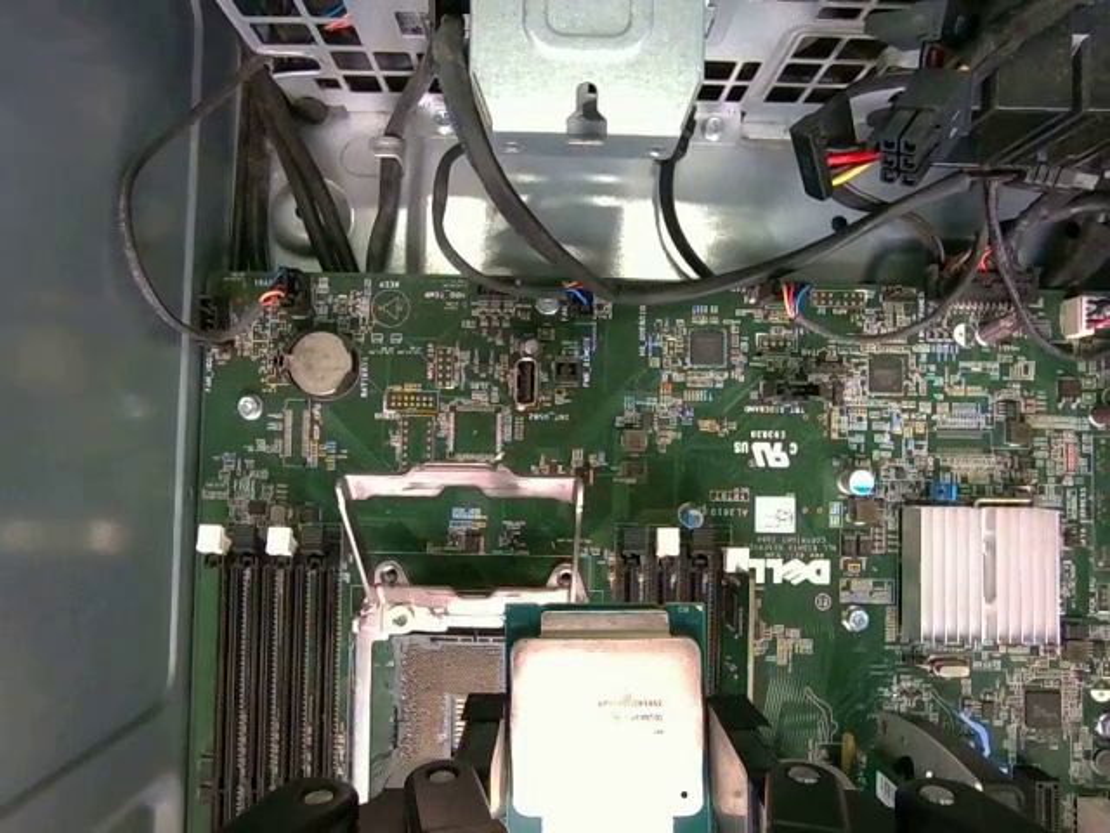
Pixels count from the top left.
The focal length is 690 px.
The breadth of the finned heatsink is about 47 millimetres.
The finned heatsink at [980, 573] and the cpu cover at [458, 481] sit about 164 millimetres from each other.
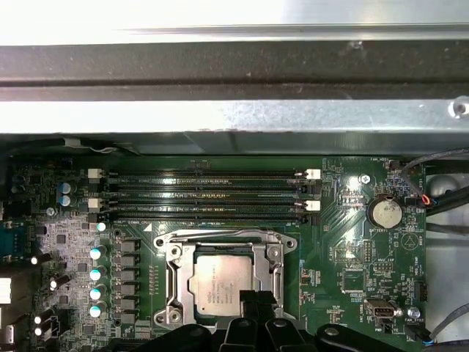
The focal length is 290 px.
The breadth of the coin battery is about 23 millimetres.
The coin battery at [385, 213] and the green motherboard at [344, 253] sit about 40 millimetres from each other.
